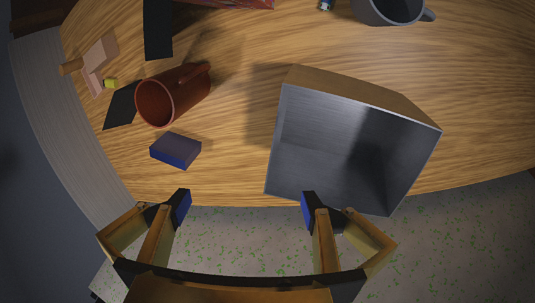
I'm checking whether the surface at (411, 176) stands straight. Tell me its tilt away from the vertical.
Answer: 0 degrees.
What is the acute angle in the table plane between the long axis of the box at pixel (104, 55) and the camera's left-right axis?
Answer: 15 degrees.
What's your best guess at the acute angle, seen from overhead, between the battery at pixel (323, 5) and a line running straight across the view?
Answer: 75 degrees.
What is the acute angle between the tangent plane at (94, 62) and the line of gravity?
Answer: 89 degrees.
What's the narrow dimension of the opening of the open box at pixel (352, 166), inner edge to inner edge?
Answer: 14 cm.
